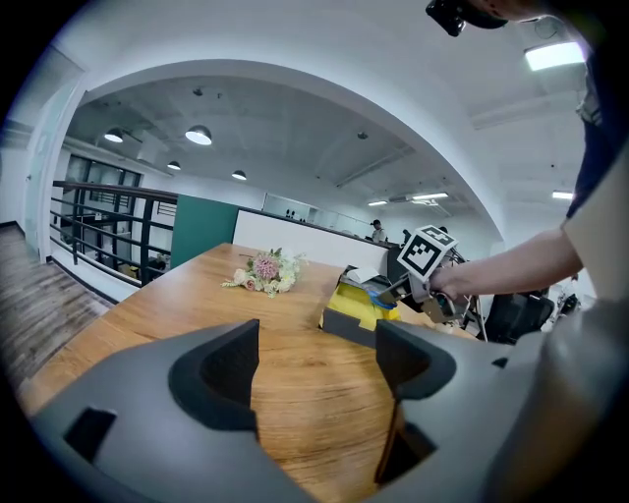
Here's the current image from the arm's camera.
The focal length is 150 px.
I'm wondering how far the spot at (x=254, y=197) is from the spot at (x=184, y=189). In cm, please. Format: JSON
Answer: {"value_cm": 258.4}
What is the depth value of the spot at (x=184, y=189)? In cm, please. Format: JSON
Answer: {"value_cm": 390.6}
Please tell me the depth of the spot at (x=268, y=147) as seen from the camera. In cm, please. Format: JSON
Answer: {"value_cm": 373.7}
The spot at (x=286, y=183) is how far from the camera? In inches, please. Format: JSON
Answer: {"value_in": 192.0}
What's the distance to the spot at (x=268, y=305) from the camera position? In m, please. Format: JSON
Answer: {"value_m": 0.337}
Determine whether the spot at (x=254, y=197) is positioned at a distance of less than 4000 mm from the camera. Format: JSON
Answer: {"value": false}
